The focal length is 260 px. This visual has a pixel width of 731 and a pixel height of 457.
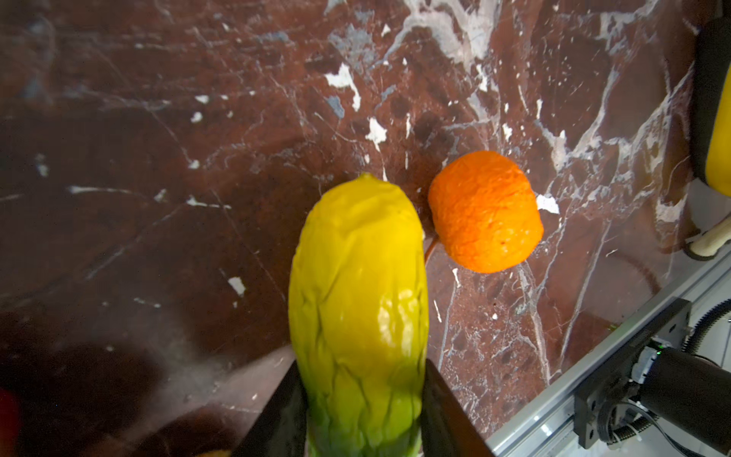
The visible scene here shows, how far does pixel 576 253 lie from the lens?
19.7 centimetres

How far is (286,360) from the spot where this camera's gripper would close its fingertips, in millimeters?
41

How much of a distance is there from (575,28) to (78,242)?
10.01 inches

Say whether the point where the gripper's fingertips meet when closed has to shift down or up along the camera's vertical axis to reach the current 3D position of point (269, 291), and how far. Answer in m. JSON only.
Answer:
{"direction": "up", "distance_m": 0.026}

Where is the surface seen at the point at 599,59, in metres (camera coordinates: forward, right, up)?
(0.166, 0.153, 0.102)

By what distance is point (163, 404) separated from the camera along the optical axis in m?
0.099

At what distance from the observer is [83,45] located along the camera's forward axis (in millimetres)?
73

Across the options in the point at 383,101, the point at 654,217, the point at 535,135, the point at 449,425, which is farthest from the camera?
the point at 654,217

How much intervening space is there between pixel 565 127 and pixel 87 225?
24.1 centimetres

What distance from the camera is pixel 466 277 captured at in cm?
15.3

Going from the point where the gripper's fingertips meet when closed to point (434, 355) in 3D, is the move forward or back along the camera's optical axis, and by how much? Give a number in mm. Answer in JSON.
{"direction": "forward", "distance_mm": 60}

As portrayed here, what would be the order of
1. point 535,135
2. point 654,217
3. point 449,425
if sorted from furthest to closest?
point 654,217 → point 535,135 → point 449,425

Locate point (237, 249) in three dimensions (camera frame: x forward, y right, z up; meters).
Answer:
(0.100, -0.049, -0.008)

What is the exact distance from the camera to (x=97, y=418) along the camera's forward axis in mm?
91

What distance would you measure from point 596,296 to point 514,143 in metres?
0.168

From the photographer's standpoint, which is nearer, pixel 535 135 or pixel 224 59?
pixel 224 59

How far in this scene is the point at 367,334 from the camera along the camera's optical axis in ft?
0.232

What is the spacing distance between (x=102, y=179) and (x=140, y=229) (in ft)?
0.056

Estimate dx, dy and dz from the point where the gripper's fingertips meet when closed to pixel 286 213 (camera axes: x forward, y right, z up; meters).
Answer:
(0.011, -0.031, 0.056)

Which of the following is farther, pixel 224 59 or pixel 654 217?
pixel 654 217

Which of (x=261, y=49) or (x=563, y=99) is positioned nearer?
(x=261, y=49)

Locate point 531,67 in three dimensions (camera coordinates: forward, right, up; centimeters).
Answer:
(14.4, 9.4, 8.4)

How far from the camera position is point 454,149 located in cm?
13.3

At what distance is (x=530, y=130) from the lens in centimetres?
15.3

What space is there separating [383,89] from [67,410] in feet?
0.525

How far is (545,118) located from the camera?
156 millimetres

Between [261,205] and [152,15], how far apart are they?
62mm
